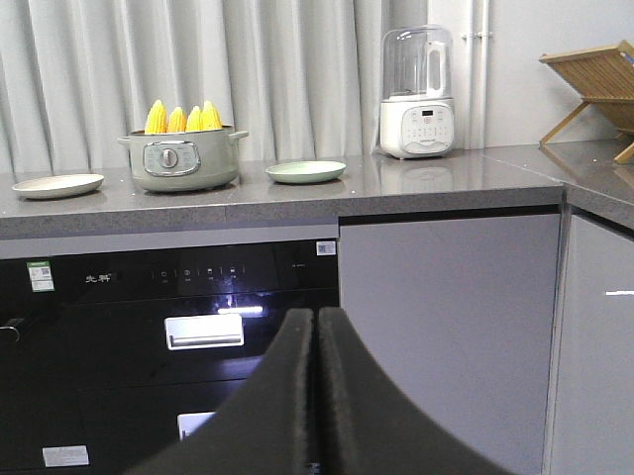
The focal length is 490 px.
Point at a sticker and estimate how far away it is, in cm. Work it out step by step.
Pixel: (71, 455)
Edge pixels: (44, 457), (87, 455)
Apparent size = √((87 − 44)² + (457 − 455)²) = 43 px
Actual size ≈ 9.8 cm
Distance from the camera = focal length × actual size ÷ apparent size = 490 × 9.8 ÷ 43 = 111.7 cm
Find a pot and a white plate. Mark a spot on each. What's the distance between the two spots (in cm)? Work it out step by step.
Pot: at (179, 160), depth ≈ 104.4 cm
White plate: at (287, 175), depth ≈ 111.7 cm
Offset in the image plane ≈ 22.4 cm
Depth offset = 111.7 − 104.4 = 7.3 cm
Total distance = √(offset in the image plane² + depth offset²) = √(22.4² + 7.3²) = 23.6 cm
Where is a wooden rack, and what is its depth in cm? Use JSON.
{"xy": [599, 73], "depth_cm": 127.7}
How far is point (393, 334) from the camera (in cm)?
107.4
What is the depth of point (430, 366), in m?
1.10
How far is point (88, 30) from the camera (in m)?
1.46
